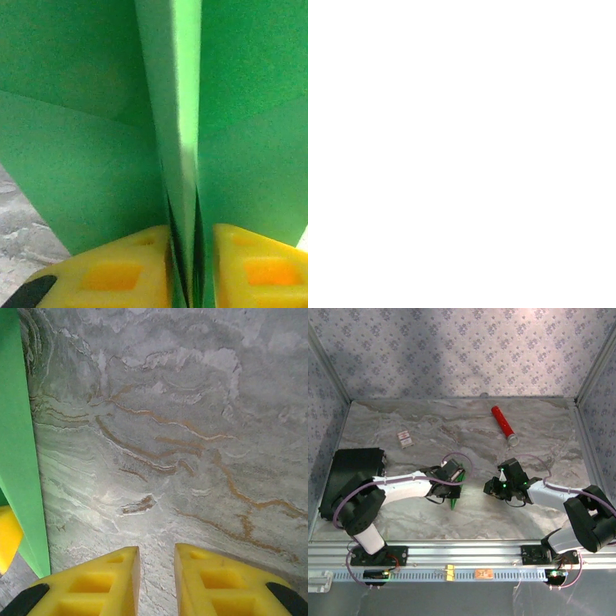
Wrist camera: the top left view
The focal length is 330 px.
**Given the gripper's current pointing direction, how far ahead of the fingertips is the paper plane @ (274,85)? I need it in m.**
0.015 m.

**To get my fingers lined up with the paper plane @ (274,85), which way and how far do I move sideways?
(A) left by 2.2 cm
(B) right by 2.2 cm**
B

